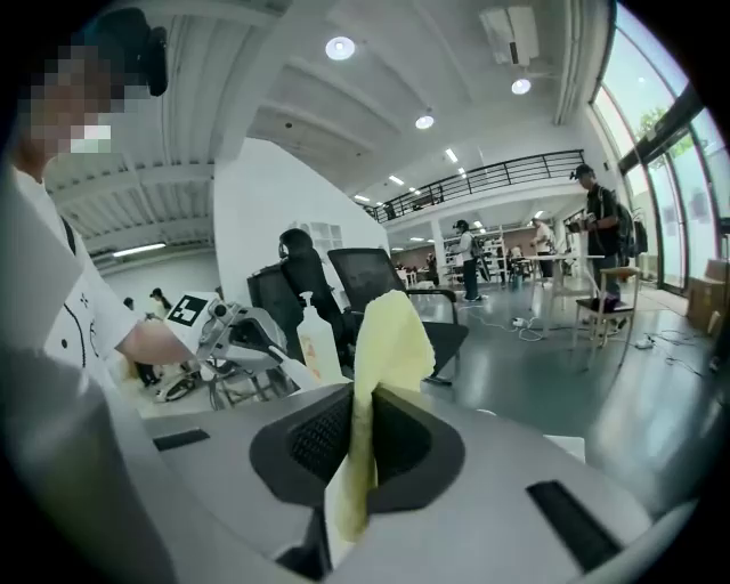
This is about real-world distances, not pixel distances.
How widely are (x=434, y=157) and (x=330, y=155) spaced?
11.814 feet

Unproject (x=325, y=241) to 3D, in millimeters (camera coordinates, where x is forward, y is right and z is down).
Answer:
(3022, -719, -1041)

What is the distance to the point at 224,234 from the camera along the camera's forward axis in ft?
5.119

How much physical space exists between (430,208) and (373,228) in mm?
2332

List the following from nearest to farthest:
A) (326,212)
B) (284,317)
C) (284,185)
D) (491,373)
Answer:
(491,373) → (284,317) → (284,185) → (326,212)

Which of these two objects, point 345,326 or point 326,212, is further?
point 326,212

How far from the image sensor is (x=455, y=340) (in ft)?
2.535

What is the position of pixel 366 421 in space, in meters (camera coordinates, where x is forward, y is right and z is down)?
(0.094, 0.001, 0.077)

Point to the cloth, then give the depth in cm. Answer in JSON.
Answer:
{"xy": [387, 332], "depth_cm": 10.3}

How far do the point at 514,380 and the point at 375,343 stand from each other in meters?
1.406

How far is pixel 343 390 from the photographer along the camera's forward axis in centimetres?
9.2

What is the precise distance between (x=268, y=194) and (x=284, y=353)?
2.889m

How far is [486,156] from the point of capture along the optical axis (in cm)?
376.3

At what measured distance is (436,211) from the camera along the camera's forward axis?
5.042 meters

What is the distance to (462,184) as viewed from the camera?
4.586m

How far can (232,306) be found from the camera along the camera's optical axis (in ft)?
0.766

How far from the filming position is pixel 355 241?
11.983ft
